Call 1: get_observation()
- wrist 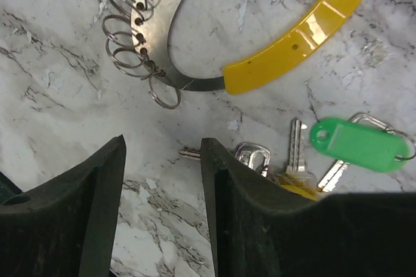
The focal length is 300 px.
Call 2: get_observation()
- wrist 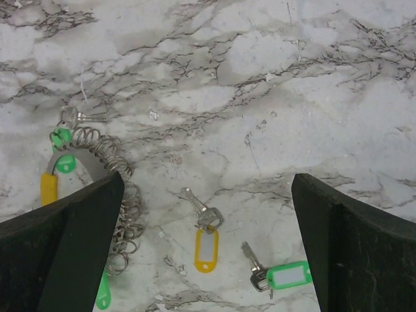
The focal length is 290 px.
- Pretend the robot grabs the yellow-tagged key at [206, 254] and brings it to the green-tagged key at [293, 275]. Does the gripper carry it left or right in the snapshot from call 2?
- right
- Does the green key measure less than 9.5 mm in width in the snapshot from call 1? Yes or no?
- no
